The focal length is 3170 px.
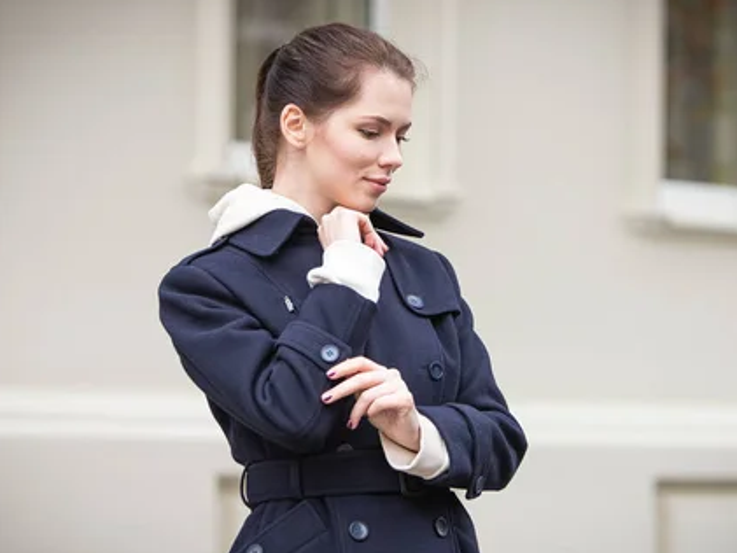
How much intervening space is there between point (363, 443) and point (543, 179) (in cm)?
704

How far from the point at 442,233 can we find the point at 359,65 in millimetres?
6337

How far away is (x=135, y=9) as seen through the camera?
1025 cm

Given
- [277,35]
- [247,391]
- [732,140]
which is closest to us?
[247,391]

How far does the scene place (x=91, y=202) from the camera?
1006 cm

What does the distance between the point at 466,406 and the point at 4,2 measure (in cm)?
527

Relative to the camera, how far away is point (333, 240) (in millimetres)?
4782

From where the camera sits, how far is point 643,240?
1213 centimetres

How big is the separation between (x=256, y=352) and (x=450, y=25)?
6778 mm

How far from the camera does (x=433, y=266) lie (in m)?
5.15

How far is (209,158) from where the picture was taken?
1042 cm

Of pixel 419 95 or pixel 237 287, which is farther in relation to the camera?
pixel 419 95

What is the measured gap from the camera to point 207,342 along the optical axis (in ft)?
15.0

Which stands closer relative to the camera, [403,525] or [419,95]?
[403,525]

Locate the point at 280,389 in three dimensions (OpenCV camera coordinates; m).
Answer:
(-0.12, 0.16, 4.45)

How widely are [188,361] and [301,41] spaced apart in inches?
25.8

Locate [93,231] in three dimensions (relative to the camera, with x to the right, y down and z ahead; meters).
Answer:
(-0.87, -0.14, 10.06)

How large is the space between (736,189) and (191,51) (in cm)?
353

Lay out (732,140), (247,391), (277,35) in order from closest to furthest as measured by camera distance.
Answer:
(247,391) → (277,35) → (732,140)

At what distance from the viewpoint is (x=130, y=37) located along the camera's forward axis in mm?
10219

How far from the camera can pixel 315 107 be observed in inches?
193

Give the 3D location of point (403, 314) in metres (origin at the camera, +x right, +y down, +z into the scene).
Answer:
(0.05, 0.06, 4.90)

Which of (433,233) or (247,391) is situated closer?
(247,391)
